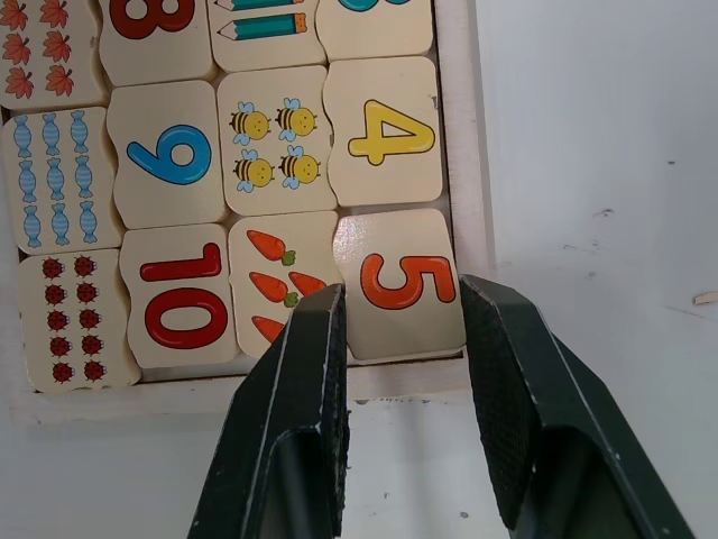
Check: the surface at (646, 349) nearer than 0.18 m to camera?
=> Yes.
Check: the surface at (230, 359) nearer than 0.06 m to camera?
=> No.
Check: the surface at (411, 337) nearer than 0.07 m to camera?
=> No.
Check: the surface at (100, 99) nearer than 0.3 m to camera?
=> Yes.
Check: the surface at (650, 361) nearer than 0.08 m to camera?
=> No.
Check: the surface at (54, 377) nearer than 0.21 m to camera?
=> Yes.
